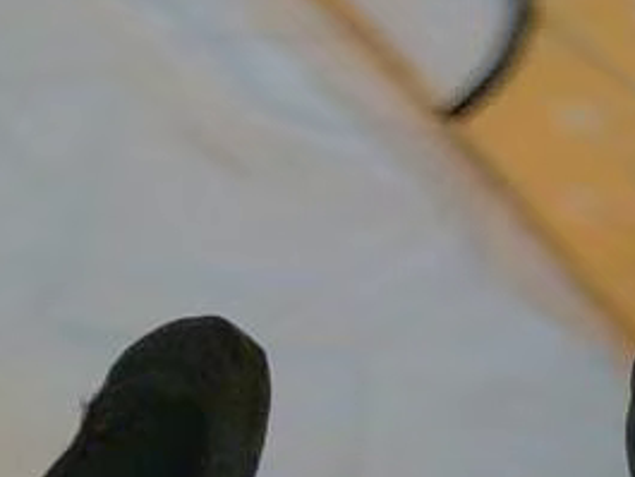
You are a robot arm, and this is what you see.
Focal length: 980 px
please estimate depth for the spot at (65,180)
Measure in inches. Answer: 12.6 inches
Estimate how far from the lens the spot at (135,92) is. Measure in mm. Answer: 335 millimetres
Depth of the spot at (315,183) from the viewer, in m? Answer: 0.301 metres
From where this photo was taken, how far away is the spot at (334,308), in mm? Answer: 278 millimetres
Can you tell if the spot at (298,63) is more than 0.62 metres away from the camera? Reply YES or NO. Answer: NO
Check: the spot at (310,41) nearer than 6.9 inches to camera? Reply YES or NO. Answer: NO
